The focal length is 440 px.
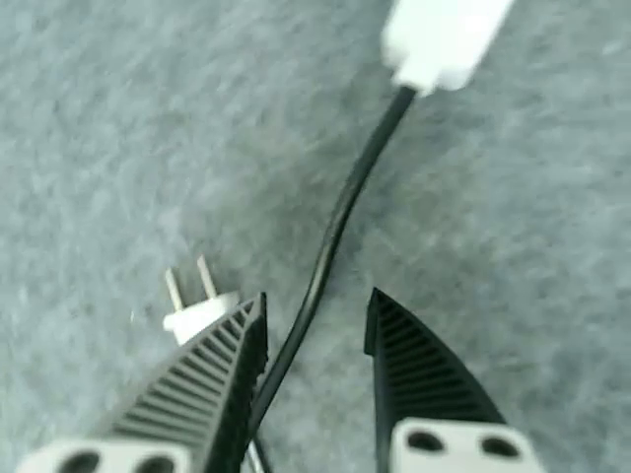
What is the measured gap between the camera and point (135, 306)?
16.5 centimetres

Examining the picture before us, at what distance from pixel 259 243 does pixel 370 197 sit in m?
0.04

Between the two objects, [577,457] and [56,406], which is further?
[56,406]

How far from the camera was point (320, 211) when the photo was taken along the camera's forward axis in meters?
0.15

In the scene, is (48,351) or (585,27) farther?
(48,351)

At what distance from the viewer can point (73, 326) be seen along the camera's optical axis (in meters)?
0.17

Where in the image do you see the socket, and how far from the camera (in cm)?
(444, 40), 12.6 cm

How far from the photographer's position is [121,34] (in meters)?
0.17

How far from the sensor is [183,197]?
163mm

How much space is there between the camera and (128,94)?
0.17 meters

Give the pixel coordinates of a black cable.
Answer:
(335, 227)

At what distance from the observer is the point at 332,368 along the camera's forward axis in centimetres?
14.9

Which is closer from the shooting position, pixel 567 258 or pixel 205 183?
pixel 567 258

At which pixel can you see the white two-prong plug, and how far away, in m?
(200, 316), 0.146 m

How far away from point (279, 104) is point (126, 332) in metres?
0.10

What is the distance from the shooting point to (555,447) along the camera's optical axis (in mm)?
135

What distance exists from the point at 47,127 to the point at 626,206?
206mm

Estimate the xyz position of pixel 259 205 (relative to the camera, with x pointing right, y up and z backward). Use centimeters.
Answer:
(-1.9, 1.1, -15.7)

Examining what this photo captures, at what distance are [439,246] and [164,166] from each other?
4.05 inches

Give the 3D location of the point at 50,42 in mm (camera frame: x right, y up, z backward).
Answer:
(-105, 78, -178)
